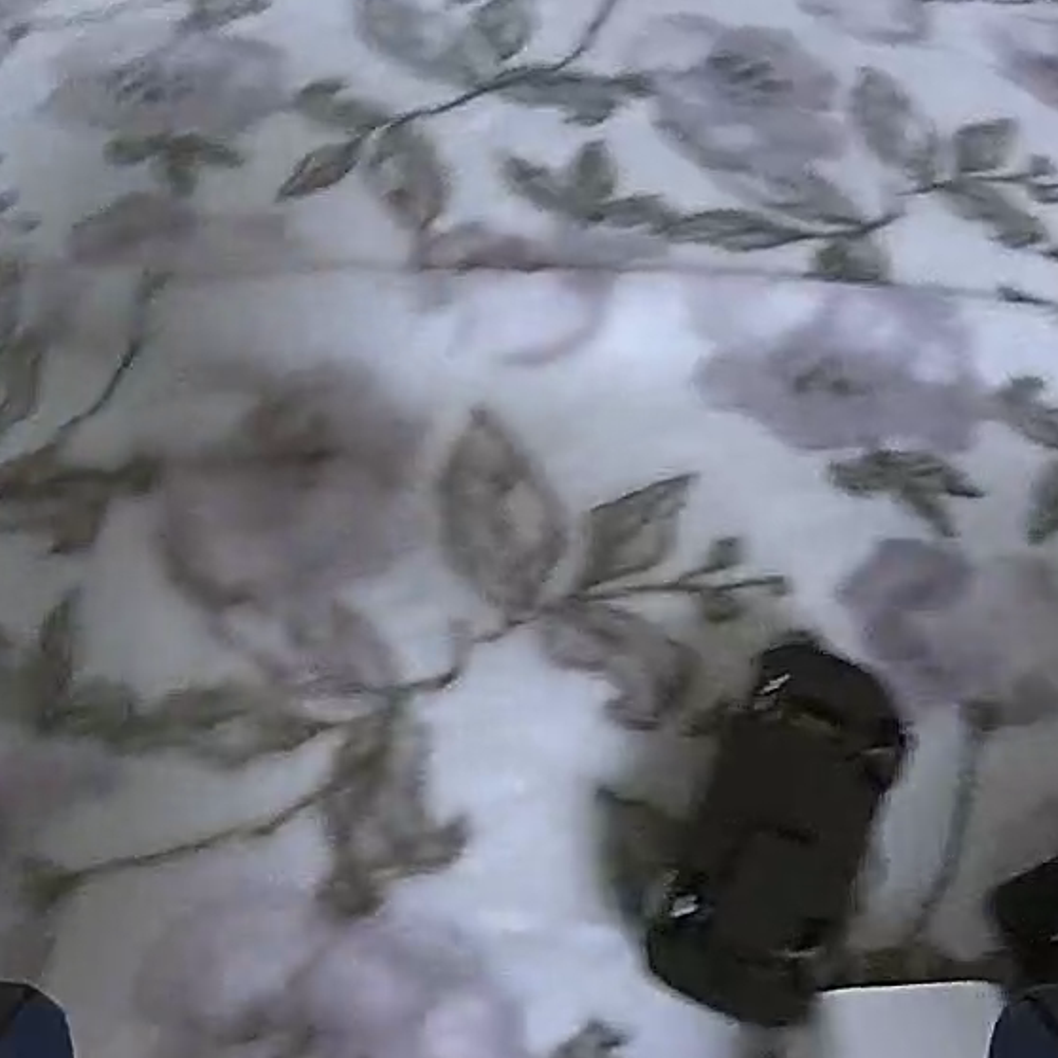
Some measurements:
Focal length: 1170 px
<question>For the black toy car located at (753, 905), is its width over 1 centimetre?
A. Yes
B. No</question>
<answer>A</answer>
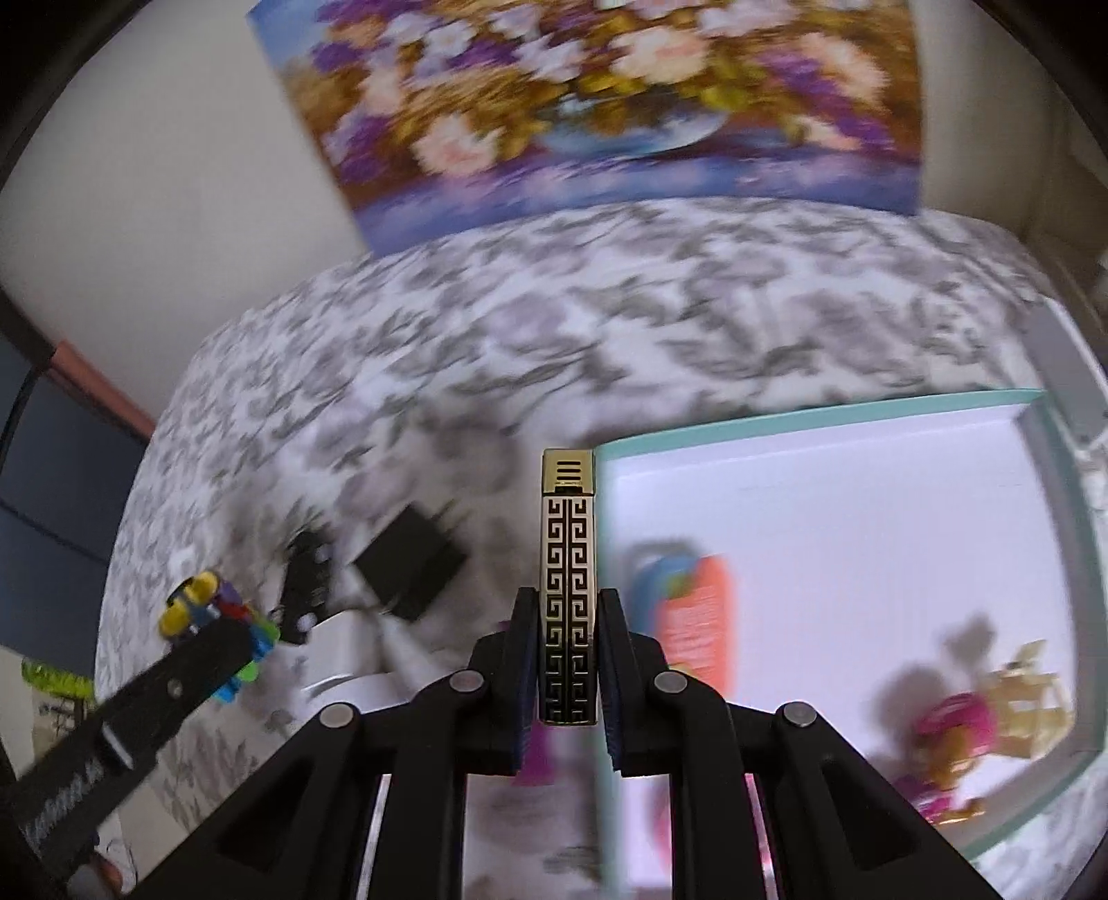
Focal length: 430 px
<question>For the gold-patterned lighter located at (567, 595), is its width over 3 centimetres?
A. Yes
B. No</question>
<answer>B</answer>
